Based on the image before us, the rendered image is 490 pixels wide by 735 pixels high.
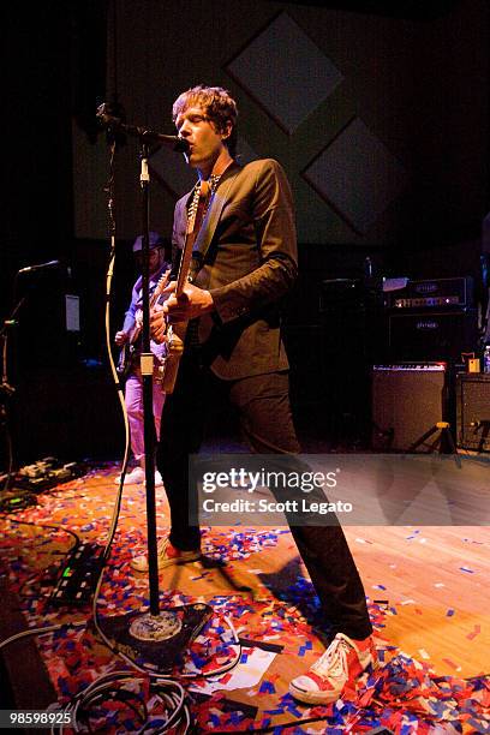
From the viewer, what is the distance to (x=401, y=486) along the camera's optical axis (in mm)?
3857

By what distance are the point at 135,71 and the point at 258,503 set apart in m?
4.87

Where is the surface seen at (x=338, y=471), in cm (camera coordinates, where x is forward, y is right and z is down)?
(443, 74, 83)

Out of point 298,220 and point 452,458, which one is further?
point 298,220

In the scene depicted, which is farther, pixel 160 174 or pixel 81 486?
pixel 160 174

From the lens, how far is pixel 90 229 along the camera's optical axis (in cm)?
569

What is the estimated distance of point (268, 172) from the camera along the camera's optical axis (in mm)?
1740

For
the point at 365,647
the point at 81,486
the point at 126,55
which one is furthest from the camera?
the point at 126,55

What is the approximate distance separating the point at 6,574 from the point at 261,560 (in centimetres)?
114

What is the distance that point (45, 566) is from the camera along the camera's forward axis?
2.57 m

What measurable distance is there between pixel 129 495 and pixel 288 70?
5381mm

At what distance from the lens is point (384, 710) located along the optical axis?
1.44 meters

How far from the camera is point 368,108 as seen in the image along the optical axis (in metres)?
6.93

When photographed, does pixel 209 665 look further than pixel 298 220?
No

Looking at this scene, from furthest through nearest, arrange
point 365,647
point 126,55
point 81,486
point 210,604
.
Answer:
point 126,55
point 81,486
point 210,604
point 365,647

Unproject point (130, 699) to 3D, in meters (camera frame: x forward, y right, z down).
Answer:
(1.51, -0.31, 0.90)

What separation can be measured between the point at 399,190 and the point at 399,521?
5135mm

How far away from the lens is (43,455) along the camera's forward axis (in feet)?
15.9

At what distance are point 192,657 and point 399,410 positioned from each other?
140 inches

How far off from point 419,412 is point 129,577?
3.11 m

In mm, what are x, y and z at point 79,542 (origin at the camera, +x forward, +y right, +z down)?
(2859, -851, 900)

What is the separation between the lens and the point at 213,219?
1816 mm

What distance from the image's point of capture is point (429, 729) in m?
1.37
